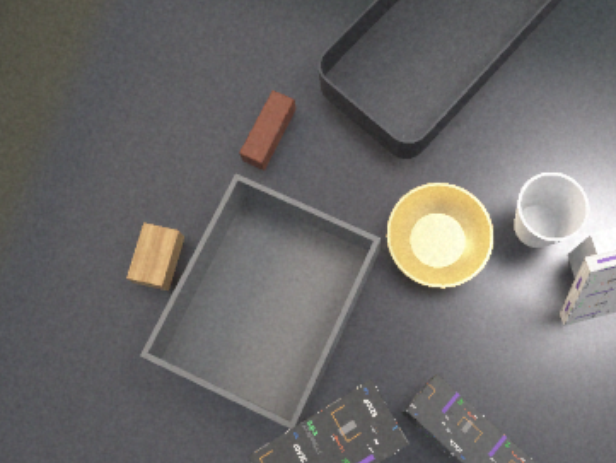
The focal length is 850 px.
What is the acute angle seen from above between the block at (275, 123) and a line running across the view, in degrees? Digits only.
65
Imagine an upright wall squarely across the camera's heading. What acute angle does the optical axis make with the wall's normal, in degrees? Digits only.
77
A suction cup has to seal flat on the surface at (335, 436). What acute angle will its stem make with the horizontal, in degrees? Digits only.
90
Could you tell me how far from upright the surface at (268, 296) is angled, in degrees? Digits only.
90
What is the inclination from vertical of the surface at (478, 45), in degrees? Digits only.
90
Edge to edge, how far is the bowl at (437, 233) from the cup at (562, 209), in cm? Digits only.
2.8
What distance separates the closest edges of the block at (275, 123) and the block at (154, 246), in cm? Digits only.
11.5
